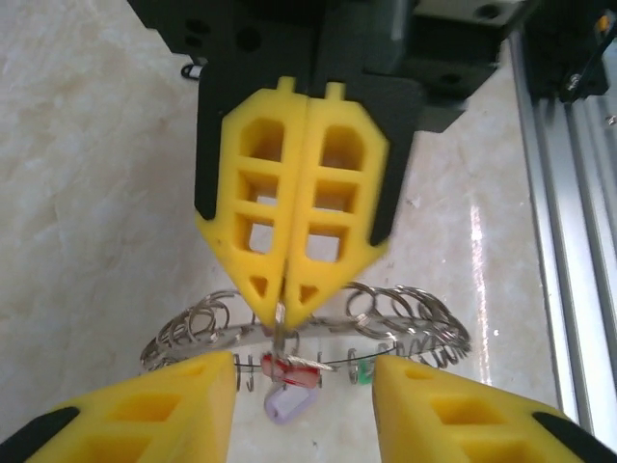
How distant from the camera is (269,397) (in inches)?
11.37

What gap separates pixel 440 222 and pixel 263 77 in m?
0.278

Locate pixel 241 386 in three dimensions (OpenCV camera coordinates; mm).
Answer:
(-47, 119, 296)

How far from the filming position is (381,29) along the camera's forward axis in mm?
83

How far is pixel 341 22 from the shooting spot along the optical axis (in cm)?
8.3

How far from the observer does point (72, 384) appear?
30.7cm

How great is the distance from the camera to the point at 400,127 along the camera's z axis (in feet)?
0.285

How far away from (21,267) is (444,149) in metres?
0.410

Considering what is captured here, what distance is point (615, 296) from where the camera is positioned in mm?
298

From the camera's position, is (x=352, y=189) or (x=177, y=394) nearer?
(x=177, y=394)

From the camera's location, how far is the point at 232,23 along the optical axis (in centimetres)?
8.9

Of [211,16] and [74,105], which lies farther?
[74,105]

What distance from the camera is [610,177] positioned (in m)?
0.334

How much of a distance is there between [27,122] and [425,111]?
450mm

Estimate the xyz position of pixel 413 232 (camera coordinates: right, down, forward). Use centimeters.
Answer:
(9.7, -0.2, 33.0)

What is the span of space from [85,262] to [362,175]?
0.334 metres

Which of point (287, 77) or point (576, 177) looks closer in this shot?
point (287, 77)
